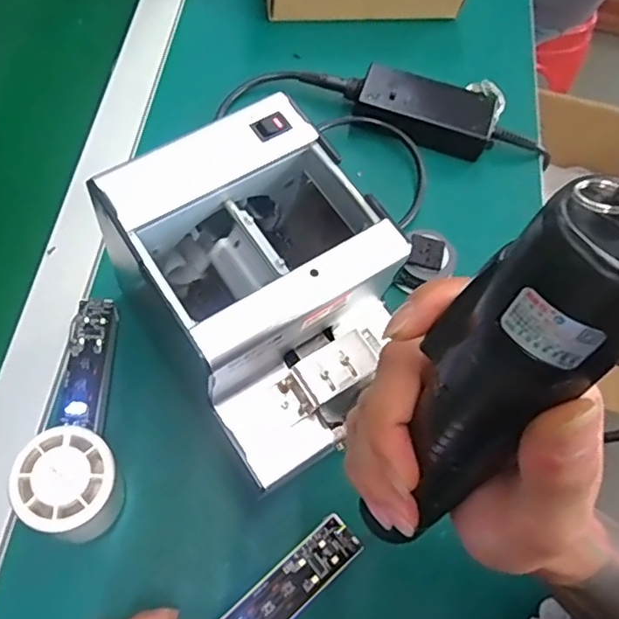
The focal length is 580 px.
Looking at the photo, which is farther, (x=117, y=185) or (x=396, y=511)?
(x=117, y=185)

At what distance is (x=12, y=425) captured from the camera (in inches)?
14.70

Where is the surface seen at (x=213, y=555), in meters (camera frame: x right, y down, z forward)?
(-0.061, 0.154, 0.362)

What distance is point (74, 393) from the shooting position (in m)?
0.346

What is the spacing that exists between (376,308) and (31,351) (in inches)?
9.70

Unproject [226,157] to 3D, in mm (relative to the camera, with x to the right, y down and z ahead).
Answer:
(-47, -85, 315)

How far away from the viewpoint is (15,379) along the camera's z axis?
0.388 metres

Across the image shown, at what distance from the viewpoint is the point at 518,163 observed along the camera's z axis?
0.526 metres

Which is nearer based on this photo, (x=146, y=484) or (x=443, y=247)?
(x=146, y=484)

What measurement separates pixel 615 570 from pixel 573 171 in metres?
0.952

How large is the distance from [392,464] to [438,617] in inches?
8.32

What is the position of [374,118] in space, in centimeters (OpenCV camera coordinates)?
(5.4, -16.5, 50.1)

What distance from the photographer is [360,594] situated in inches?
15.06

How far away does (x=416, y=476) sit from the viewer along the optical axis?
0.224 metres

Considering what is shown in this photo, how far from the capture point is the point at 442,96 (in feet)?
1.699

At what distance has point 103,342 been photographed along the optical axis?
369mm

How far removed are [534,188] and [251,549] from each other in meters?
0.384

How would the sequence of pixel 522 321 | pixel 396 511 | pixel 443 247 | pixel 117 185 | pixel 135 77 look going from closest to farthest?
pixel 522 321, pixel 396 511, pixel 117 185, pixel 443 247, pixel 135 77

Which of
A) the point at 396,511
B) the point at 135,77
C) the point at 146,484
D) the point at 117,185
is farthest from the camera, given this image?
the point at 135,77

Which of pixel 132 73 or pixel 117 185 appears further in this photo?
pixel 132 73

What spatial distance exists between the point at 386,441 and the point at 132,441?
0.214 meters

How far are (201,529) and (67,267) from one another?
21.7 centimetres

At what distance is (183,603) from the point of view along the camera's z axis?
1.138ft
